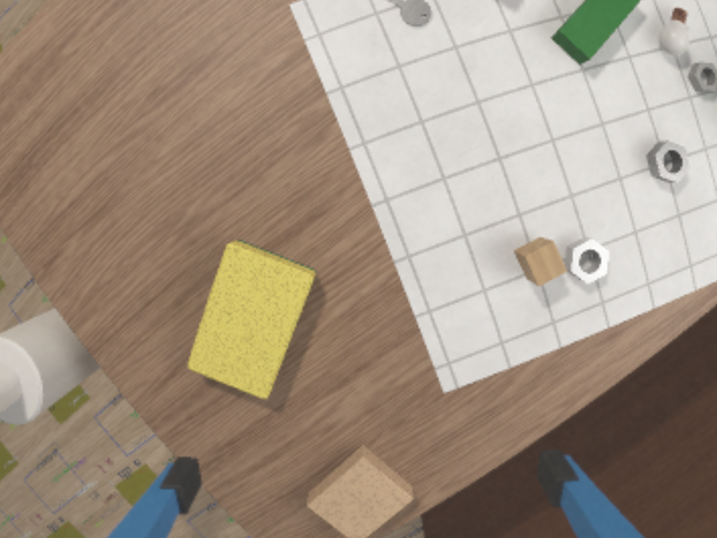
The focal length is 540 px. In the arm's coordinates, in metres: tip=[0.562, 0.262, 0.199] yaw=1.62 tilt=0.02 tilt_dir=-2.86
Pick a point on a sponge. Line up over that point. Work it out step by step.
Sponge: at (250, 317)
Spot straight below the gripper: (367, 282)
Error right in the image ≈ -0.090 m
Error up in the image ≈ -0.021 m
Image right, in the arm's axes = (cos(yaw), sin(yaw)) = (cos(1.62), sin(1.62)) = (-0.049, 0.999)
Image up, in the arm's axes = (-sin(yaw), cos(yaw)) = (-0.999, -0.049)
Move = error right × image right + error up × image up = -0.090 × (-0.049, 0.999) + (-0.021) × (-0.999, -0.049) = (0.025, -0.089) m
New position = tip + move = (0.562, 0.262) + (0.025, -0.089) = (0.587, 0.173) m
Distance to move = √(0.025² + (-0.089)²) = 0.092 m
Lined up before moving (within 0.02 m)? 0.092 ≥ 0.02, so no
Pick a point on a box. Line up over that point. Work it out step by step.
Box: at (360, 496)
Spot straight below the gripper: (367, 282)
Error right in the image ≈ -0.010 m
Error up in the image ≈ -0.185 m
Image right, in the arm's axes = (cos(yaw), sin(yaw)) = (cos(1.62), sin(1.62)) = (-0.049, 0.999)
Image up, in the arm's axes = (-sin(yaw), cos(yaw)) = (-0.999, -0.049)
Move = error right × image right + error up × image up = -0.010 × (-0.049, 0.999) + (-0.185) × (-0.999, -0.049) = (0.185, -0.001) m
New position = tip + move = (0.562, 0.262) + (0.185, -0.001) = (0.747, 0.261) m
Distance to move = √(0.185² + (-0.001)²) = 0.185 m
Lined up before moving (within 0.02 m)? 0.185 ≥ 0.02, so no
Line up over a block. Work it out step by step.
Block: at (541, 260)
Spot straight below the gripper: (367, 282)
Error right in the image ≈ 0.132 m
Error up in the image ≈ 0.021 m
Image right, in the arm's axes = (cos(yaw), sin(yaw)) = (cos(1.62), sin(1.62)) = (-0.049, 0.999)
Image up, in the arm's axes = (-sin(yaw), cos(yaw)) = (-0.999, -0.049)
Move = error right × image right + error up × image up = 0.132 × (-0.049, 0.999) + 0.021 × (-0.999, -0.049) = (-0.027, 0.131) m
New position = tip + move = (0.562, 0.262) + (-0.027, 0.131) = (0.535, 0.393) m
Distance to move = √((-0.027)² + 0.131²) = 0.134 m
Lined up before moving (within 0.02 m)? 0.134 ≥ 0.02, so no
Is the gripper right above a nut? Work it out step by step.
Nut: at (598, 260)
Spot straight below the gripper: (367, 282)
Error right in the image ≈ 0.191 m
Error up in the image ≈ 0.018 m
Image right, in the arm's axes = (cos(yaw), sin(yaw)) = (cos(1.62), sin(1.62)) = (-0.049, 0.999)
Image up, in the arm's axes = (-sin(yaw), cos(yaw)) = (-0.999, -0.049)
Move = error right × image right + error up × image up = 0.191 × (-0.049, 0.999) + 0.018 × (-0.999, -0.049) = (-0.027, 0.190) m
New position = tip + move = (0.562, 0.262) + (-0.027, 0.190) = (0.535, 0.452) m
Distance to move = √((-0.027)² + 0.190²) = 0.192 m
Lined up (within 0.02 m)? 0.192 ≥ 0.02, so no
